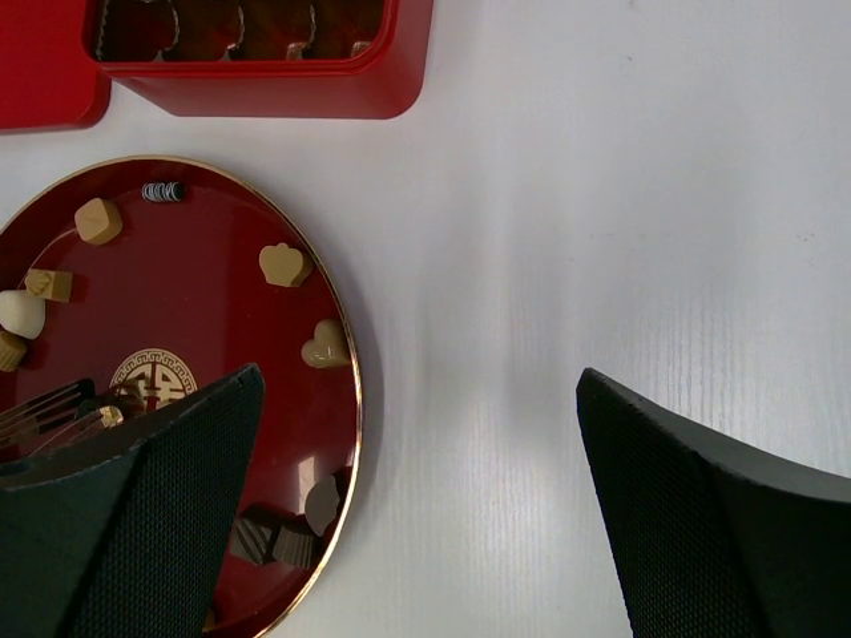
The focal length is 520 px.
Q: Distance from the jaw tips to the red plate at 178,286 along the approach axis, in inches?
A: 5.6 in
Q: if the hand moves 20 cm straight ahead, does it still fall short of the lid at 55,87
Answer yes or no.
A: yes
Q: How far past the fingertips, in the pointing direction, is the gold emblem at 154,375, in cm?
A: 9.9 cm
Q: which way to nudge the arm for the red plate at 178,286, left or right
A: left
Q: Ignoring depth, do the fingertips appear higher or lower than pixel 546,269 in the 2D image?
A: lower
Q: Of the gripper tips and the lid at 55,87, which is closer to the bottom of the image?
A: the gripper tips
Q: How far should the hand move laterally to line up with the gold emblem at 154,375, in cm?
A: left 17.0 cm
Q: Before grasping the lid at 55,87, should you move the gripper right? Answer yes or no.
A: no
